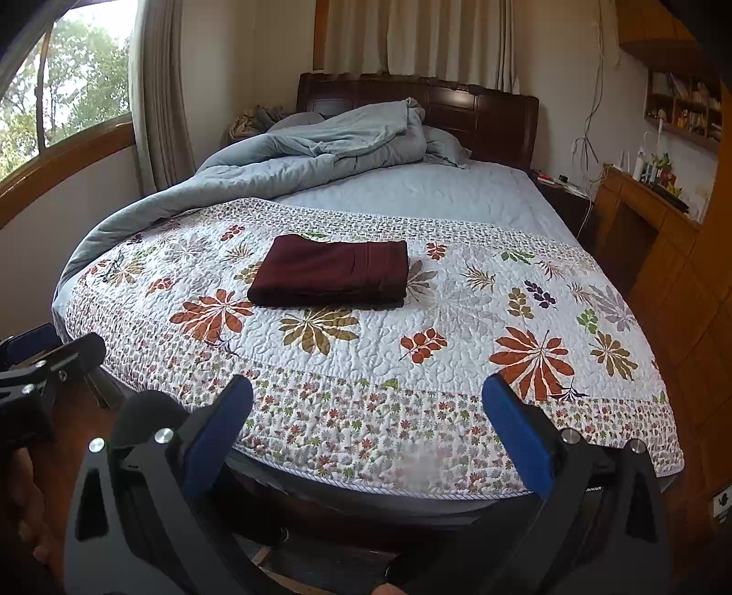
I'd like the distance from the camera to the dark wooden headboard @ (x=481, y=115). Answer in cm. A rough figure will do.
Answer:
Approximately 153 cm.
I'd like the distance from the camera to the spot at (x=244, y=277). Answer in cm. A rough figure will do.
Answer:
Approximately 65 cm.
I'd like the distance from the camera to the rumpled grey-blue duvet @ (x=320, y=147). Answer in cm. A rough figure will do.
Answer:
Approximately 118 cm.
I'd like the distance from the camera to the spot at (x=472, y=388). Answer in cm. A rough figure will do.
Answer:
Approximately 43 cm.
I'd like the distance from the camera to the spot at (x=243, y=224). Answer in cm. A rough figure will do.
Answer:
Approximately 86 cm.
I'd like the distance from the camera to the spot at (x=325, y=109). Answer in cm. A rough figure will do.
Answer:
Approximately 182 cm.
